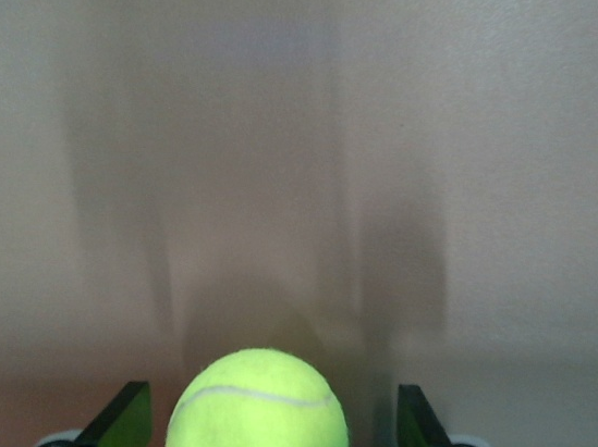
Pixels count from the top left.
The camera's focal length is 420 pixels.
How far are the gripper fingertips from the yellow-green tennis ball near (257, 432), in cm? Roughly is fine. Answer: My estimate: 4 cm.
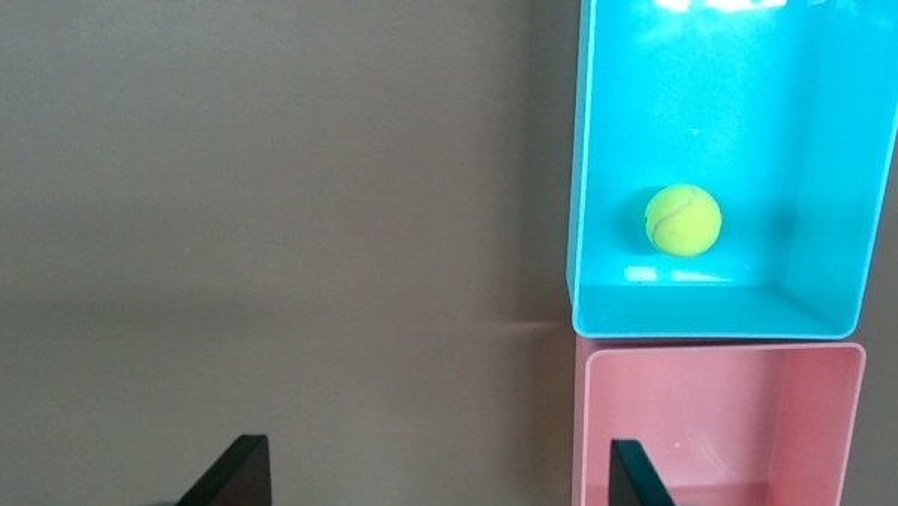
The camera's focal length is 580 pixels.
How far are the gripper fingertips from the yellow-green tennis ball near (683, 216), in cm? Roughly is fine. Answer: My estimate: 39 cm.
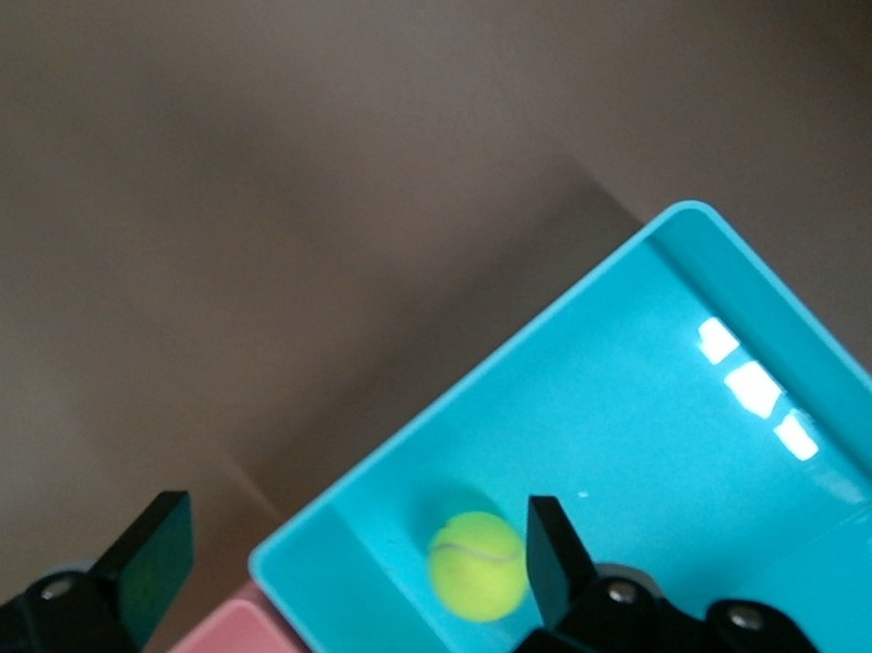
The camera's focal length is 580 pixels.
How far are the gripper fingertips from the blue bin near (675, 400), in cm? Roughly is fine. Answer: My estimate: 27 cm.
